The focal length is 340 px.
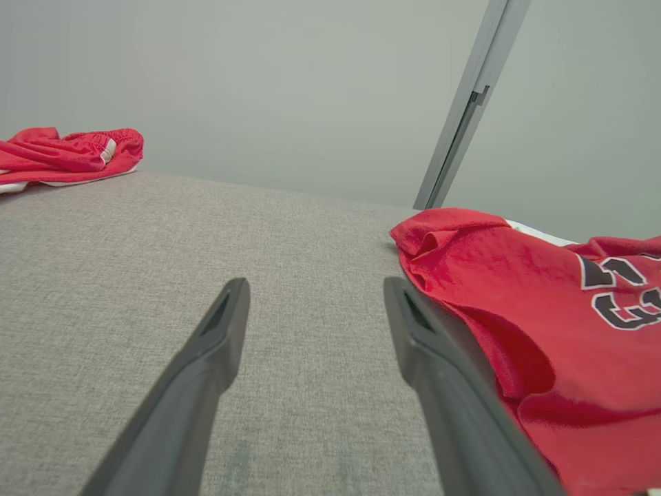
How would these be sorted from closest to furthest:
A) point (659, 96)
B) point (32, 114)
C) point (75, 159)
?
point (75, 159)
point (32, 114)
point (659, 96)

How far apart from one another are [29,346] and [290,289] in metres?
0.149

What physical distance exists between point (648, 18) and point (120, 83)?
3.022ft

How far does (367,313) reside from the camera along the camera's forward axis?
0.232 meters

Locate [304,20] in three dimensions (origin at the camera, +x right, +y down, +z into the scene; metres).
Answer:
(-0.041, -0.366, 0.552)

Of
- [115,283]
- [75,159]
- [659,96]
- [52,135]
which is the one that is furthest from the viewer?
[659,96]

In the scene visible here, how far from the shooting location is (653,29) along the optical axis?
1.915 ft

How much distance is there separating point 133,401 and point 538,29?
2.517 ft

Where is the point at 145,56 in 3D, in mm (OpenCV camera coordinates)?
(-307, -319, 561)

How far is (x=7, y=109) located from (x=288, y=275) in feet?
2.278

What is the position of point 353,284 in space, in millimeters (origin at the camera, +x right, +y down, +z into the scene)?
(17, 28, 257)

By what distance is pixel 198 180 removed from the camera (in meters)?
0.397

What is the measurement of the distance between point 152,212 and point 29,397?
18.5cm

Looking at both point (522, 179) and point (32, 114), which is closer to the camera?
point (32, 114)

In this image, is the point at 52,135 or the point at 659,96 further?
the point at 659,96

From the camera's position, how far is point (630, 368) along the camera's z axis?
20.4cm

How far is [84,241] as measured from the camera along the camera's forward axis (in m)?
0.246

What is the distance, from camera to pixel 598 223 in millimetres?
800

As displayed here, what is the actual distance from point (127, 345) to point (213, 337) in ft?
0.442

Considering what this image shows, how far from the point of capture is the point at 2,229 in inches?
9.65

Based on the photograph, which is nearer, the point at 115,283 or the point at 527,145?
the point at 115,283

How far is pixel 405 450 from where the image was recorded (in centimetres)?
16.0

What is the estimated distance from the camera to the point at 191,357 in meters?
0.071
